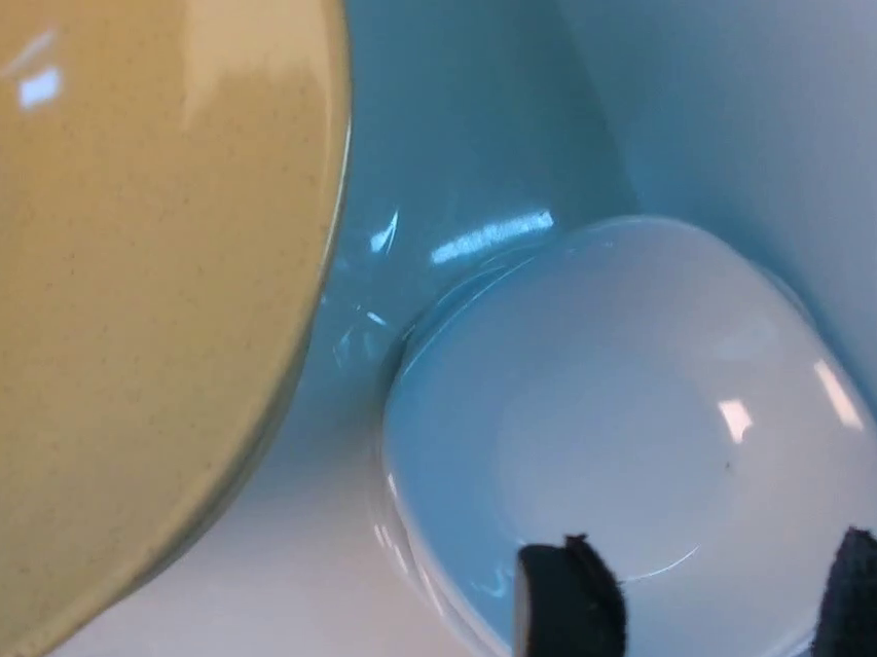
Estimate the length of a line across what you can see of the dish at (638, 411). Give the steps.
Physical size ≈ 13.1 cm
Edges: (424, 579), (832, 358)
Apparent size = √((832 - 424)² + (579 - 358)²) = 464 px
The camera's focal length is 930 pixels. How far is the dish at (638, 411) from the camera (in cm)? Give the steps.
Distance from the camera = focal length × physical size / apparent size = 930 × 13.1 / 464 = 26.3 cm
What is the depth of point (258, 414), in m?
0.148
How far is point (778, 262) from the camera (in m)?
0.279
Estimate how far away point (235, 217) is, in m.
0.170
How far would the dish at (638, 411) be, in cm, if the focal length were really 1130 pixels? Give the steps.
Distance from the camera = focal length × physical size / apparent size = 1130 × 13.1 / 464 = 31.9 cm
